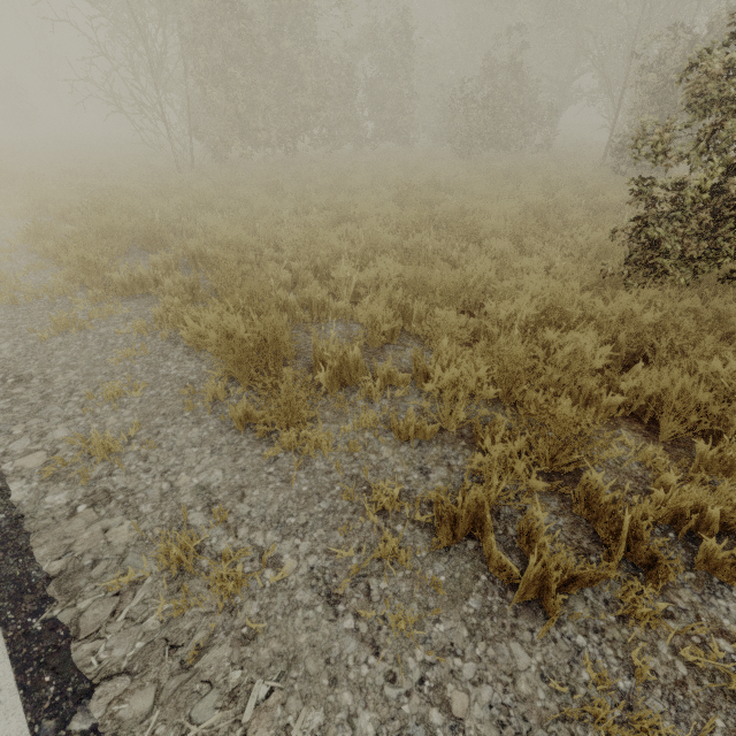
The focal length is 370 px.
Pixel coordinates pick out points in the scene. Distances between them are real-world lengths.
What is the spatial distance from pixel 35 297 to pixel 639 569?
6.86 m

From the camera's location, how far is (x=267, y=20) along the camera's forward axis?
12266 millimetres

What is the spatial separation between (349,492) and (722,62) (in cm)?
510

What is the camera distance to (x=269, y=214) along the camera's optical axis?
24.5 feet

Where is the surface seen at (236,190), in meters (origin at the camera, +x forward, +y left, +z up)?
(9.84, 3.52, 4.75)

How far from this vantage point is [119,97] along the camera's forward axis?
38.6 feet

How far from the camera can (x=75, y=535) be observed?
2.15m

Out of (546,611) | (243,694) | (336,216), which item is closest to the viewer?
(243,694)

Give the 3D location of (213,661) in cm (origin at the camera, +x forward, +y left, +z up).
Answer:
(166, 70, -133)

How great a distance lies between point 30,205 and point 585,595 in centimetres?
1245

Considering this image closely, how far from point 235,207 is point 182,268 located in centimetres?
371

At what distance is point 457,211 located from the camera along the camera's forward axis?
23.9 ft

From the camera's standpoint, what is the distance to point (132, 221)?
691 centimetres

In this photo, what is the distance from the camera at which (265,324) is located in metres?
3.04

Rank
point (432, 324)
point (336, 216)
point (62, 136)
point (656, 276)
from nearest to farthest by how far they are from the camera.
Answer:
point (432, 324)
point (656, 276)
point (336, 216)
point (62, 136)

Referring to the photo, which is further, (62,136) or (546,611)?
(62,136)

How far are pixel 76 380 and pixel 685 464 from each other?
16.8 feet

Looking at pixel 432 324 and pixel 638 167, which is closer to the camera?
pixel 432 324

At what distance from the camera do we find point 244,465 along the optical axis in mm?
2607

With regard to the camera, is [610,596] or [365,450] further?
[365,450]

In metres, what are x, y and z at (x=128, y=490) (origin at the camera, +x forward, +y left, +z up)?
(2.43, 1.59, -0.81)

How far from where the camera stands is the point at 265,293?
4227 mm
